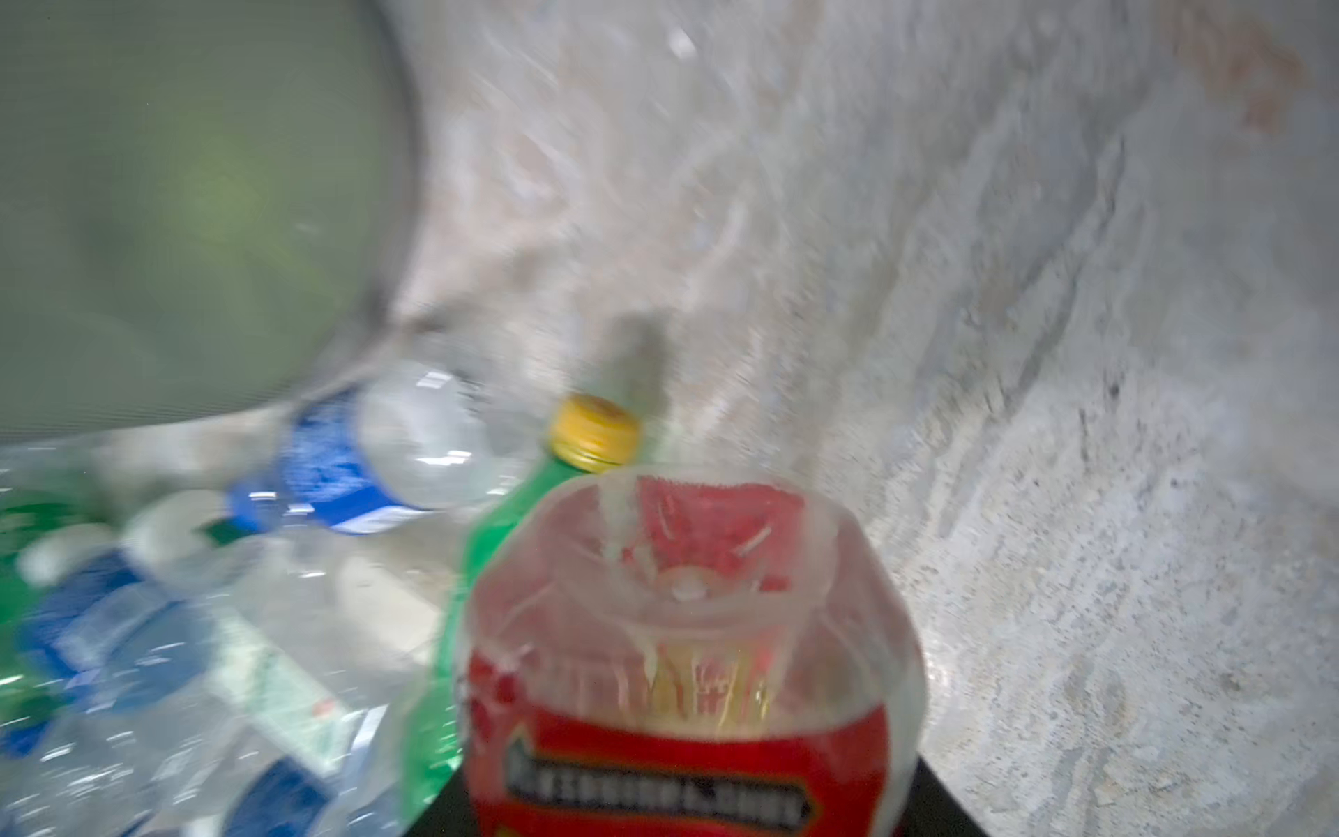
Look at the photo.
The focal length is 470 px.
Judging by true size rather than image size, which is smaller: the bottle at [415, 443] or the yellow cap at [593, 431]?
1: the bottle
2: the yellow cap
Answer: 2
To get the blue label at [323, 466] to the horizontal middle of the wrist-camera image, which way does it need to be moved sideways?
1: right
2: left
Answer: 1
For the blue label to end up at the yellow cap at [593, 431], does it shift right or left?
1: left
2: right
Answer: 2
